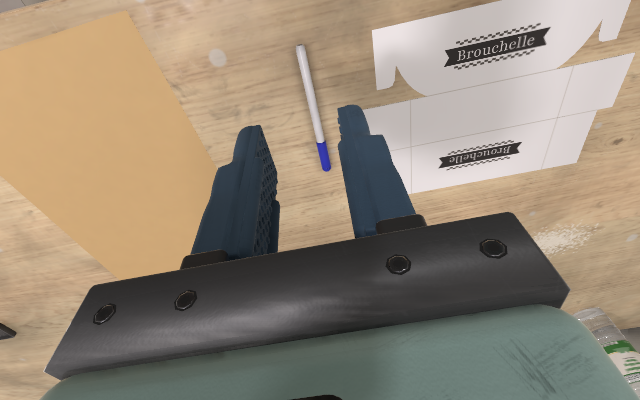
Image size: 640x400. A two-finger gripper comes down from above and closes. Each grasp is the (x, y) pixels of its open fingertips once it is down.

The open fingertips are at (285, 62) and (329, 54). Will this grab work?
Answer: No

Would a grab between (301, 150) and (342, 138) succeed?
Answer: Yes

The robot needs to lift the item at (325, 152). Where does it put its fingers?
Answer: [[299, 116], [330, 109]]

